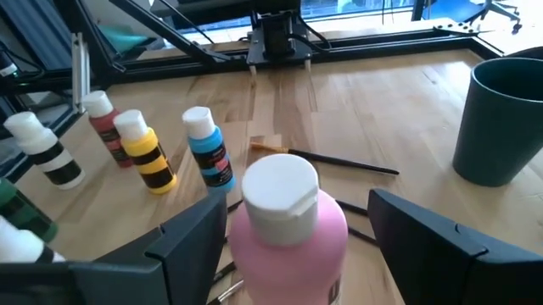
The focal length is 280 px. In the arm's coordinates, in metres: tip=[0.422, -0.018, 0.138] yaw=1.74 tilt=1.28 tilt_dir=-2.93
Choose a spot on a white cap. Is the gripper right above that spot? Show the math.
White cap: pixel (280, 183)
Going straight down, the gripper lands at: (303, 198)
Offset right in the image ≈ -0.007 m
Offset up in the image ≈ -0.008 m, after correcting for the viewing angle (in raw pixels, the point is above the landing spot)
Image right, in the arm's axes = (cos(yaw), sin(yaw)) = (cos(1.74), sin(1.74)) = (-0.168, 0.986)
Image up, in the arm's axes = (-sin(yaw), cos(yaw)) = (-0.986, -0.168)
Move = offset right · image right + offset up · image up = -0.007 · (-0.168, 0.986) + (-0.008) · (-0.986, -0.168) = (0.009, -0.006) m
Target = tip + move = (0.422, -0.018) + (0.009, -0.006) = (0.431, -0.024) m
Length of the move = √(0.009² + (-0.006)²) = 0.011 m
Lined up (within 0.02 m)? 0.011 < 0.02, so yes
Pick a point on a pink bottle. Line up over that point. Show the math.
Pink bottle: pixel (287, 240)
Going straight down, the gripper lands at: (303, 198)
Offset right in the image ≈ -0.008 m
Offset up in the image ≈ -0.018 m
Image right, in the arm's axes = (cos(yaw), sin(yaw)) = (cos(1.74), sin(1.74)) = (-0.168, 0.986)
Image up, in the arm's axes = (-sin(yaw), cos(yaw)) = (-0.986, -0.168)
Move = offset right · image right + offset up · image up = -0.008 · (-0.168, 0.986) + (-0.018) · (-0.986, -0.168) = (0.019, -0.005) m
Target = tip + move = (0.422, -0.018) + (0.019, -0.005) = (0.441, -0.023) m
Length of the move = √(0.019² + (-0.005)²) = 0.01965 m
Lined up before the move (within 0.02 m)? 0.01965 < 0.02, so yes
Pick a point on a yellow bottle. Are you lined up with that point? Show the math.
Yellow bottle: pixel (140, 143)
Going straight down, the gripper lands at: (303, 198)
Offset right in the image ≈ -0.158 m
Offset up in the image ≈ 0.149 m
Image right, in the arm's axes = (cos(yaw), sin(yaw)) = (cos(1.74), sin(1.74)) = (-0.168, 0.986)
Image up, in the arm's axes = (-sin(yaw), cos(yaw)) = (-0.986, -0.168)
Move = offset right · image right + offset up · image up = -0.158 · (-0.168, 0.986) + 0.149 · (-0.986, -0.168) = (-0.120, -0.181) m
Target = tip + move = (0.422, -0.018) + (-0.120, -0.181) = (0.302, -0.199) m
Length of the move = √((-0.120)² + (-0.181)²) = 0.217 m
Lined up (within 0.02 m)? 0.217 ≥ 0.02, so no
